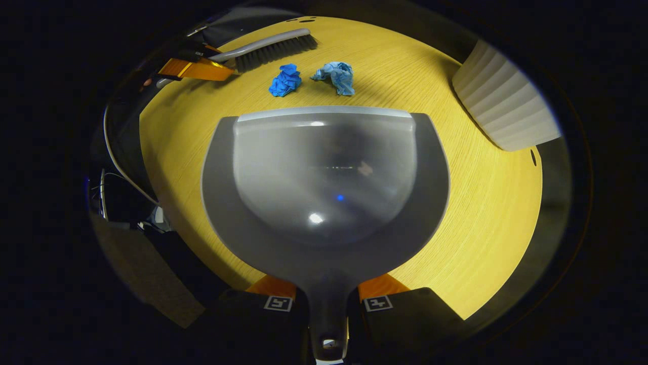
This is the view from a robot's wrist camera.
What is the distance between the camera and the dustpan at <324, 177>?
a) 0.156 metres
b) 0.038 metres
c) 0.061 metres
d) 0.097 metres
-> a)
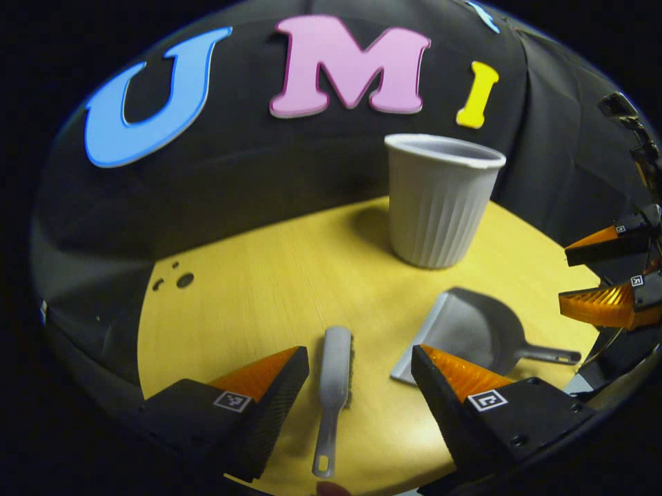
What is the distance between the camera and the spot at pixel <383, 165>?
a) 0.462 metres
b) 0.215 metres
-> a)
